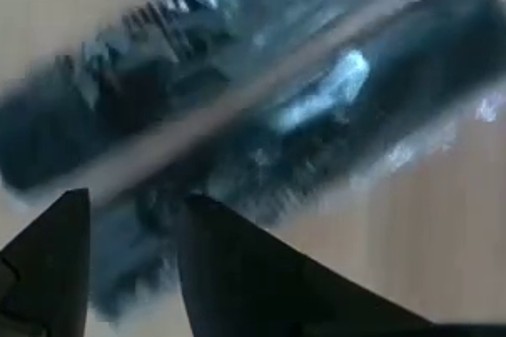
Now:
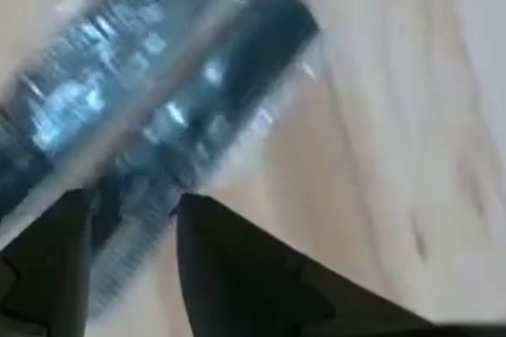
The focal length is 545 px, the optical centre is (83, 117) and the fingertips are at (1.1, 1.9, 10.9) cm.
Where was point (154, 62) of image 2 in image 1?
[274, 49]
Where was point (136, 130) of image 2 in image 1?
[225, 127]
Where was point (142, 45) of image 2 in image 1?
[267, 25]
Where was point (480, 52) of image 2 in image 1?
out of view
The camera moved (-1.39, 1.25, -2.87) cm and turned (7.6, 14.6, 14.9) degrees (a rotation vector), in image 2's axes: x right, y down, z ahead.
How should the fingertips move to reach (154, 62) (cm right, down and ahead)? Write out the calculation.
Same point in image 1: (274, 49)
Lens distortion: small
Corrected for the turn = (274, 49) rotated by (-7.6, -14.6, -14.9) degrees = (115, 96)
Parallax in x = 115 − 154 = -39 px
Pixels from centre = 115 − 83 = 32 px
Depth = (focal length × move right − pixels from centre × move ahead) ÷ parallax = (545 × (-1.39) − 32 × (-2.87)) ÷ (-39) = (-757.55 − (-91.84)) ÷ (-39) = -665.71 ÷ (-39) = 17.1 cm
Right of the camera = (x − centre x) × depth ÷ focal length = (154 − 83) × 17.1 ÷ 545 = 2.2 cm
Down from the camera = (y − centre y) × depth ÷ focal length = (62 − 117) × 17.1 ÷ 545 = -1.7 cm
Offset = (right, down, depth) − fingertips = (2.2, -1.7, 17.1) − (1.1, 1.9, 10.9) = (1.1, -3.6, 6.2) cm
Would the fingertips close on that exact spot? no
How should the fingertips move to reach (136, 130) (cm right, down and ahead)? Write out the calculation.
Same point in image 1: (225, 127)
Lens distortion: small
Corrected for the turn = (225, 127) rotated by (-7.6, -14.6, -14.9) degrees = (92, 180)
Parallax in y = 180 − 130 = 50 px
Pixels from centre = 180 − 117 = 63 px
Depth = (focal length × move down − pixels from centre × move ahead) ÷ parallax = (545 × 1.25 − 63 × (-2.87)) ÷ 50 = (681.25 − (-180.81)) ÷ 50 = 862.06 ÷ 50 = 17.2 cm
Right of the camera = (x − centre x) × depth ÷ focal length = (136 − 83) × 17.2 ÷ 545 = 1.7 cm
Down from the camera = (y − centre y) × depth ÷ focal length = (130 − 117) × 17.2 ÷ 545 = 0.4 cm
Offset = (right, down, depth) − fingertips = (1.7, 0.4, 17.2) − (1.1, 1.9, 10.9) = (0.6, -1.5, 6.3) cm
Would the fingertips close on that exact spot? no
